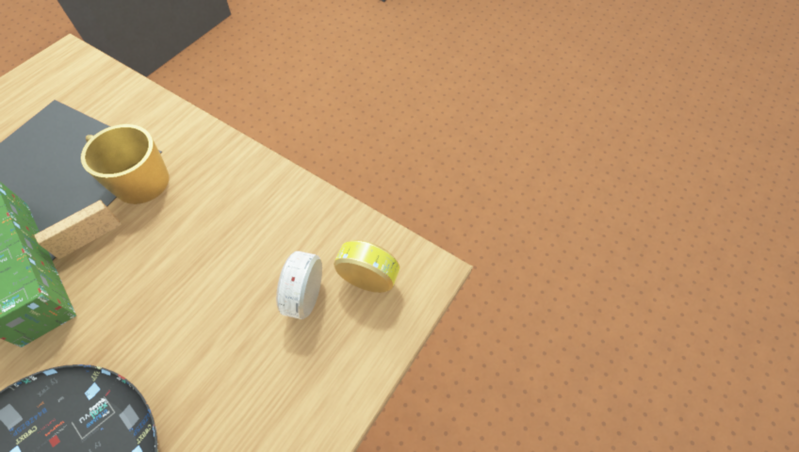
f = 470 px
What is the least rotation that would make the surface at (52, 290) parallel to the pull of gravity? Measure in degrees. 0
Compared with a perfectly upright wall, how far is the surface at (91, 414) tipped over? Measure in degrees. 90
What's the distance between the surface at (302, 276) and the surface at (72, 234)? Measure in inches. 14
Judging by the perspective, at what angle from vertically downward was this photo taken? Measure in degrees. 31
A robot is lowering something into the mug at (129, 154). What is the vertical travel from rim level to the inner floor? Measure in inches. 3
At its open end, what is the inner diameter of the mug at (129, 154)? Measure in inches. 3
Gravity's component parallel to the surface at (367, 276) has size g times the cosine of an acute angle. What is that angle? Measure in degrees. 0
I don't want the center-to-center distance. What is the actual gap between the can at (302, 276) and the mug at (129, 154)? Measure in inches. 10
